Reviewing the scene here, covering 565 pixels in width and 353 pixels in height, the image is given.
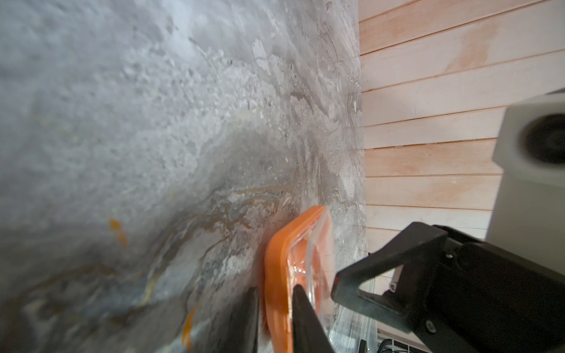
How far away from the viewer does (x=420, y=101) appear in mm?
419

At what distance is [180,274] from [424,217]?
562mm

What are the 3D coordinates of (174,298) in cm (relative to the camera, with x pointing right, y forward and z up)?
(-3.4, 6.2, -3.6)

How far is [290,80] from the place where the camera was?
0.424ft

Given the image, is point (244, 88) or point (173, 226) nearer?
point (173, 226)

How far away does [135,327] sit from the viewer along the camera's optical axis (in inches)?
2.07

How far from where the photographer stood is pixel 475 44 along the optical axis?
14.22 inches

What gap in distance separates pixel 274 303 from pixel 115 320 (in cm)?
6.3

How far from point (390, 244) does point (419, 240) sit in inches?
0.68

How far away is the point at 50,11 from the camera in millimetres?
39

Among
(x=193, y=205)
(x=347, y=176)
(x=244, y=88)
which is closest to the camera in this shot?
(x=193, y=205)

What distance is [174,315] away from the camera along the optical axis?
62mm

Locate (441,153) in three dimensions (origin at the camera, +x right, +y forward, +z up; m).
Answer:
(0.329, 0.432, 0.044)

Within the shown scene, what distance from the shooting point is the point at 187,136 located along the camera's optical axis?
0.217 ft

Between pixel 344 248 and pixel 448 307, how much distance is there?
142 mm

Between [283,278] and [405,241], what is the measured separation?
8.1cm

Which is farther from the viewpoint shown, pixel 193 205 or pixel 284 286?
pixel 284 286

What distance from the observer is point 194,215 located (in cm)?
6.8

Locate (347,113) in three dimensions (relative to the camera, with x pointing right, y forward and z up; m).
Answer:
(0.084, 0.270, 0.077)

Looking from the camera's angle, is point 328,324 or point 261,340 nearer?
point 261,340

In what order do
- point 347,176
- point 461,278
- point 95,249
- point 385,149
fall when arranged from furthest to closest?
point 385,149
point 347,176
point 461,278
point 95,249

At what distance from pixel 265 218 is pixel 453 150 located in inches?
18.87

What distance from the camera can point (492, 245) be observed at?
121 millimetres
